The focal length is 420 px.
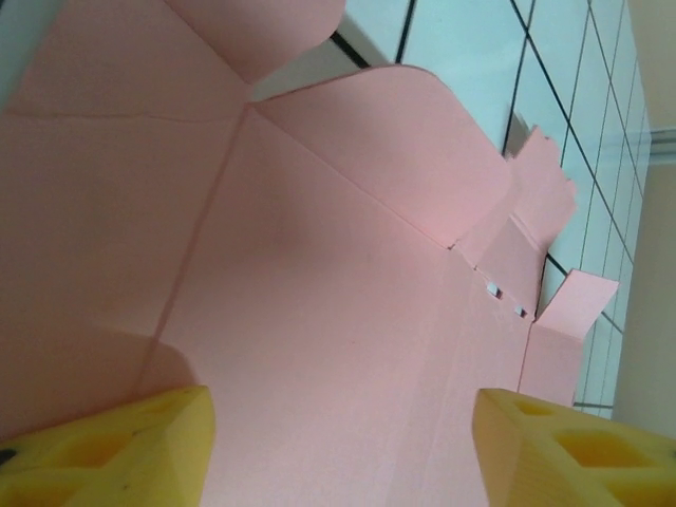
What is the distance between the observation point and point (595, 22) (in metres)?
0.334

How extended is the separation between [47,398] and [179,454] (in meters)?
0.027

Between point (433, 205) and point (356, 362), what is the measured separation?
2.54 inches

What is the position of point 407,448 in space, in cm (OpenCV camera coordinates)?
(3.0, 8.0, 17.3)

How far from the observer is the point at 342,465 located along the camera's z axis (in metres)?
0.143

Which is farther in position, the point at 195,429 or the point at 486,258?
the point at 486,258

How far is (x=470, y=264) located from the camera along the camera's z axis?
0.666ft

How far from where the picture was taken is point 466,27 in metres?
0.182

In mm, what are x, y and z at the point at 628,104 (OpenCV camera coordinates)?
(330, -171, 465)

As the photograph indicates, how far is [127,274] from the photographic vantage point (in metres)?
0.086

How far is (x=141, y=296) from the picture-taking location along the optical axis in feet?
0.291

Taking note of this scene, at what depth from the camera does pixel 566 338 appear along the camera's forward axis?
1.062 feet

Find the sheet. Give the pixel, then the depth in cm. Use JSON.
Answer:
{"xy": [317, 264], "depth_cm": 12.7}

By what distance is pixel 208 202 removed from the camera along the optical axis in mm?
99

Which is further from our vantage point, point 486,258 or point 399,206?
point 486,258

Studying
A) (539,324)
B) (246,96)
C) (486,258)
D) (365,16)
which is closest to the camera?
(246,96)

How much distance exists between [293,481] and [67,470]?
0.081 meters

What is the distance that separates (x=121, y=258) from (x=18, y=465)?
39 mm
